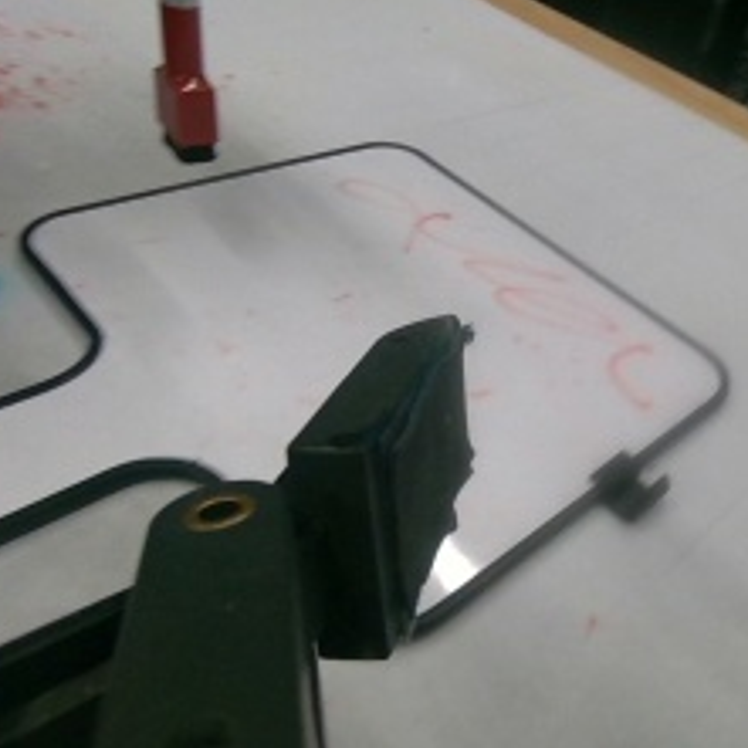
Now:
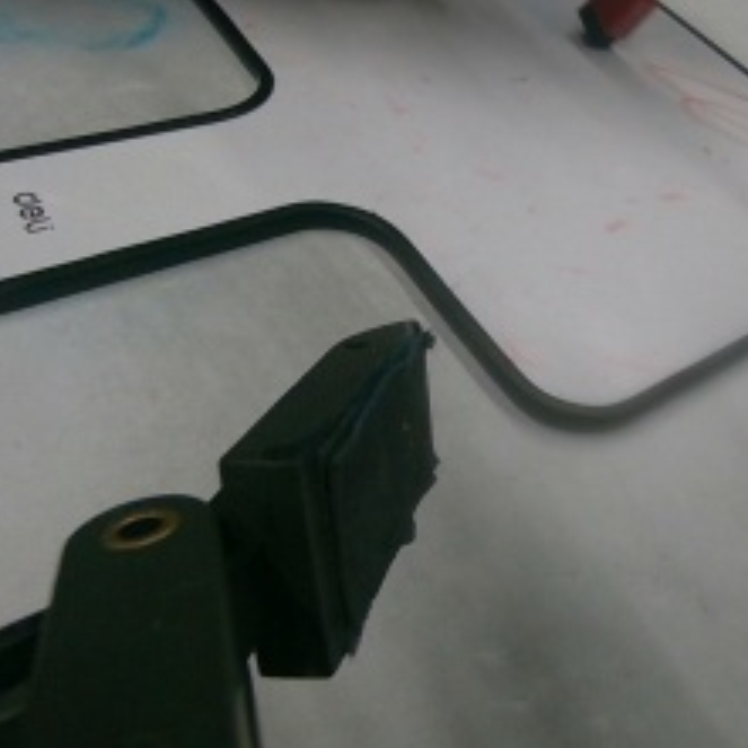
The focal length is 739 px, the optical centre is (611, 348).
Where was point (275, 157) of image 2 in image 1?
[103, 418]
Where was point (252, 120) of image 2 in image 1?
[83, 382]
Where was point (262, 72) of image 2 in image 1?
[92, 331]
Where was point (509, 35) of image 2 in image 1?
[335, 253]
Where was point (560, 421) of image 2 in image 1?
hidden
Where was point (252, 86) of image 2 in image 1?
[84, 345]
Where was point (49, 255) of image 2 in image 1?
out of view
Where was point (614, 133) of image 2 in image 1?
hidden
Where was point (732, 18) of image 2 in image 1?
[550, 196]
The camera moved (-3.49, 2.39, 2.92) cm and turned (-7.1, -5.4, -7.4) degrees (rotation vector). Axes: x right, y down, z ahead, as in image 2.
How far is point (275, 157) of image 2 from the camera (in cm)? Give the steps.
Match in image 1: (103, 418)
Lens distortion: small
Corrected for the turn = (103, 418) rotated by (7.1, 5.4, 7.4) degrees = (200, 267)
Shift in y = 267 - 157 = 110 px
Pixels from centre = 267 - 348 = -81 px
Depth = (focal length * move down - pixels from centre * move ahead) / shift = (739 * 2.39 - (-81) * 2.92) / 110 = (1766.21 - (-236.52)) / 110 = 2002.73 / 110 = 18.2 cm
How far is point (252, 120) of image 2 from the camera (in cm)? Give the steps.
Match in image 1: (83, 382)
Lens distortion: small
Corrected for the turn = (83, 382) rotated by (7.1, 5.4, 7.4) degrees = (184, 231)
Shift in y = 231 - 120 = 111 px
Pixels from centre = 231 - 348 = -117 px
Depth = (focal length * move down - pixels from centre * move ahead) / shift = (739 * 2.39 - (-117) * 2.92) / 111 = (1766.21 - (-341.64)) / 111 = 2107.85 / 111 = 19.0 cm
